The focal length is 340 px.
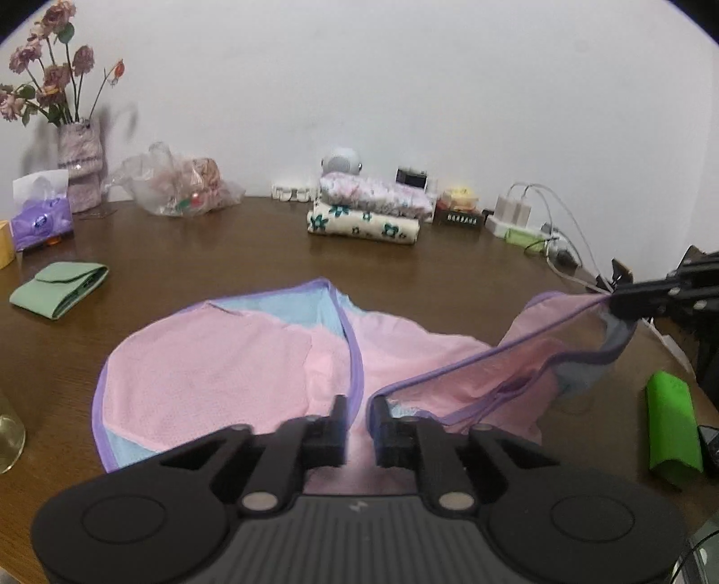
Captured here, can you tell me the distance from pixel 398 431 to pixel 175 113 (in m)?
0.859

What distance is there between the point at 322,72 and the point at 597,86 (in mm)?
747

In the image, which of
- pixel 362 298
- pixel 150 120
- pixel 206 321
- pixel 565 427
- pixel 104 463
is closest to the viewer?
pixel 104 463

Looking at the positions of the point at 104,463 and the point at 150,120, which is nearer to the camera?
the point at 104,463

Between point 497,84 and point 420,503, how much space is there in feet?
2.854

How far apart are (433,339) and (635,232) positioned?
1.046 meters

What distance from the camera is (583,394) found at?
0.285 metres

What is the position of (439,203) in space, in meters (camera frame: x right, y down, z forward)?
(0.180, -0.269, 0.713)

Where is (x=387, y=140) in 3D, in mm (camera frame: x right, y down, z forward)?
(61, -416, 683)

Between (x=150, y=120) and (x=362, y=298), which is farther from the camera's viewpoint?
(x=150, y=120)

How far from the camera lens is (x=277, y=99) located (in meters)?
0.613

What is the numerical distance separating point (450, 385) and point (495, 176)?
731 mm

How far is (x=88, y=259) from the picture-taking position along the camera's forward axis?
0.381 meters

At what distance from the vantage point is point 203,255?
426mm

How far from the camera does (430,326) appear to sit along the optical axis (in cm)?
35.0

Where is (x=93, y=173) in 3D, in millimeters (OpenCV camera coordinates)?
(-677, -374, 573)

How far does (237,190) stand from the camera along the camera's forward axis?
639 millimetres

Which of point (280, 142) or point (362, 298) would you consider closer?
point (362, 298)

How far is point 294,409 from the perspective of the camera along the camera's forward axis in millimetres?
229

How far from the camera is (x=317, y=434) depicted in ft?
0.322

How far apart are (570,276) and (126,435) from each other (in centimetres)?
73.6

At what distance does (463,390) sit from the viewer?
198mm

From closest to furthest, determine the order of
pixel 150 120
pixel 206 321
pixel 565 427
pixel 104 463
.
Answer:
pixel 104 463
pixel 565 427
pixel 206 321
pixel 150 120
